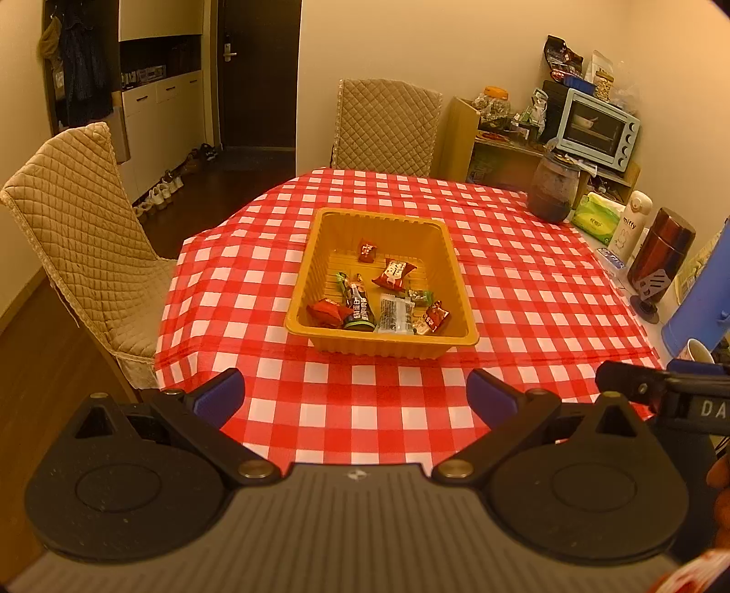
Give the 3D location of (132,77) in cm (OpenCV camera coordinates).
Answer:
(-164.8, -155.6, 174.1)

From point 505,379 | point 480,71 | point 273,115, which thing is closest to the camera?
point 505,379

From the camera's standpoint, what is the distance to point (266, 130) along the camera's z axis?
3043mm

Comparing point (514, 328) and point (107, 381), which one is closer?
point (514, 328)

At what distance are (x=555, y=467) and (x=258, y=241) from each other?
1.892ft

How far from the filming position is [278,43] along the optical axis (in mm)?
2477

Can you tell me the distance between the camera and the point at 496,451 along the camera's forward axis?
64 mm

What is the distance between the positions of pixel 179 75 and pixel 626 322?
3.347m

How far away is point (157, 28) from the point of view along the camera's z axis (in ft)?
5.350

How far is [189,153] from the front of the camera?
8.780ft

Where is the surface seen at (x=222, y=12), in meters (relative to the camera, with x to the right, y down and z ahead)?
(-1.261, -2.629, 2.252)

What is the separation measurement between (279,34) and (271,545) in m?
3.424

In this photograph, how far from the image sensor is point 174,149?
2.423m

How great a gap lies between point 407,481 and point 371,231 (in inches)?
20.78

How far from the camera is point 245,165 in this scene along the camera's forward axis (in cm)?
284.0

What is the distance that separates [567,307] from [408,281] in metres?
0.299

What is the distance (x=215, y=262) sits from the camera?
1.746 feet

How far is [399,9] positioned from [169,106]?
1.993 m

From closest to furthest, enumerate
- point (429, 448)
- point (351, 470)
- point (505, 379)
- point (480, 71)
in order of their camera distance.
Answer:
point (351, 470) < point (429, 448) < point (505, 379) < point (480, 71)

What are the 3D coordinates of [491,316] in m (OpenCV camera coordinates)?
(0.208, 0.044, 0.491)

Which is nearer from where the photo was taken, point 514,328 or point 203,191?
point 514,328

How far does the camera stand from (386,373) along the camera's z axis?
39.9 centimetres
